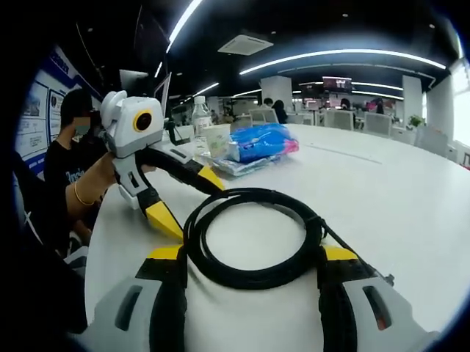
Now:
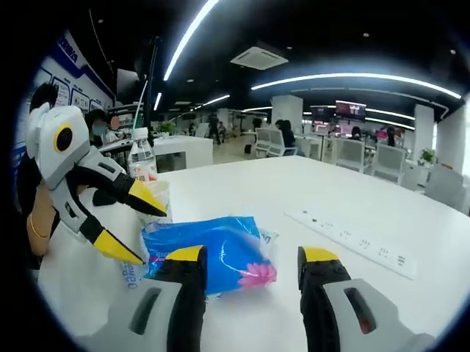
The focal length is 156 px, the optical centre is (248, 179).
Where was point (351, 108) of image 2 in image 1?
[337, 82]
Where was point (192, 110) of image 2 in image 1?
[182, 103]
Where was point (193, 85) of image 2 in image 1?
[182, 78]
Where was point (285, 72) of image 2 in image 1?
[271, 55]
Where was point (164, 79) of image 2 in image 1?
[155, 76]
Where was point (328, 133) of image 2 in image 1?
[319, 108]
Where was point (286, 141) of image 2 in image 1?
[280, 119]
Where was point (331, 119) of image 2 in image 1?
[321, 95]
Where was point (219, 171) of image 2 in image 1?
hidden
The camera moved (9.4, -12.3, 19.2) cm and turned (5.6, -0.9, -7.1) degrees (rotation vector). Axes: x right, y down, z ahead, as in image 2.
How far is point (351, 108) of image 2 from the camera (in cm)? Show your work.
Same point in image 1: (337, 82)
Lens distortion: too large to triangulate
Depth by eye ≈ 226.7 cm
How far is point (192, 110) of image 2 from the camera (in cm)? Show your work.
Same point in image 1: (182, 103)
Lens distortion: too large to triangulate
Depth by eye ≈ 483.8 cm
